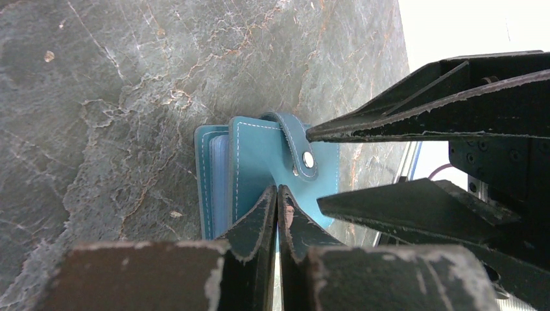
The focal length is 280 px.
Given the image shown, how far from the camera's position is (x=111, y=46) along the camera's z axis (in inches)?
4.15

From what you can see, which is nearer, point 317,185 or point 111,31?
point 111,31

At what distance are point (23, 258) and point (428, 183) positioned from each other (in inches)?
6.89

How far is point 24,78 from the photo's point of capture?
0.281 ft

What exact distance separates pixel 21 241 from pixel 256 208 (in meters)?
0.074

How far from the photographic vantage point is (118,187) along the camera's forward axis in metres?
0.108

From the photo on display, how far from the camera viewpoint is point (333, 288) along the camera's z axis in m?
0.030

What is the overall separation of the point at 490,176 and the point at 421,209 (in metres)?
0.038

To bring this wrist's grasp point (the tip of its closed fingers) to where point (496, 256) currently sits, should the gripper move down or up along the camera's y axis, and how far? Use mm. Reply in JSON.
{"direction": "down", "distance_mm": 19}

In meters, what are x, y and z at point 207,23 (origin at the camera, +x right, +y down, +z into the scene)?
(-0.036, -0.067, 0.141)

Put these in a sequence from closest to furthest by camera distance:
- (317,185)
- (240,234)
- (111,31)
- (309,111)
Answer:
(240,234)
(111,31)
(317,185)
(309,111)

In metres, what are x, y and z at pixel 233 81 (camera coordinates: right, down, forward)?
(-0.026, -0.041, 0.155)

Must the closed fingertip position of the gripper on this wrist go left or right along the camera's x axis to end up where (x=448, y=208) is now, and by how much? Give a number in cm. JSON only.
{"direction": "right", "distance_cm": 8.0}

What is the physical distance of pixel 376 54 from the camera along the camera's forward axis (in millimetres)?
345

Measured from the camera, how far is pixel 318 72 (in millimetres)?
231

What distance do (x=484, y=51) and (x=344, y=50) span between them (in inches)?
13.10

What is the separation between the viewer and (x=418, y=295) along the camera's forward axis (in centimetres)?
2.9

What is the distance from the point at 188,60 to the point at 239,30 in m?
0.042

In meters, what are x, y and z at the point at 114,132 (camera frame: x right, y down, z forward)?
(-0.063, -0.009, 0.106)

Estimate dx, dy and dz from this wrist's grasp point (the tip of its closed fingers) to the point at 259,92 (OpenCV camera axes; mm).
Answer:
(-10, -58, 24)

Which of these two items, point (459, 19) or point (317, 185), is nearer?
point (317, 185)

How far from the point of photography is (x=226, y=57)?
152 millimetres

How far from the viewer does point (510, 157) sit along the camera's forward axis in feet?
0.397

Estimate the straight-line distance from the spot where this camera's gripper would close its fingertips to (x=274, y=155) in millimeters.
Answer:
19

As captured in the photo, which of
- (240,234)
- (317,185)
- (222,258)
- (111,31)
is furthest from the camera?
(317,185)

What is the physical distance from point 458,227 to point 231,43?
0.464 ft

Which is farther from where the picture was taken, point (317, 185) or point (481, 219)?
point (317, 185)
